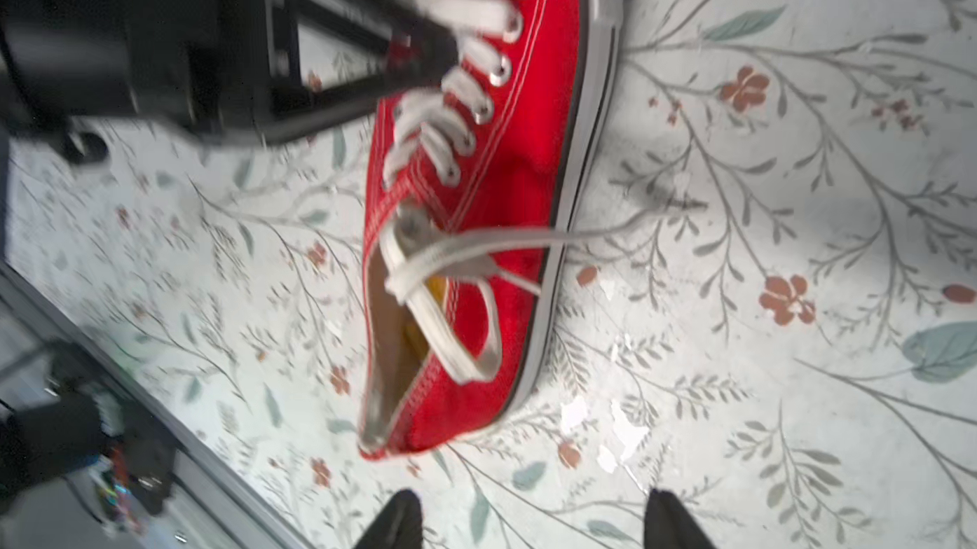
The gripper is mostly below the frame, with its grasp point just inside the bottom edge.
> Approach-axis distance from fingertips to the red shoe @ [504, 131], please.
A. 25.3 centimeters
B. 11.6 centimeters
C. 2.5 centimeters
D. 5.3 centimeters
B
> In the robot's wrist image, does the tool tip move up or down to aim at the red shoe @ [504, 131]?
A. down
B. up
B
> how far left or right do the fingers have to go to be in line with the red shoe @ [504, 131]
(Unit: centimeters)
left 1.4 centimeters
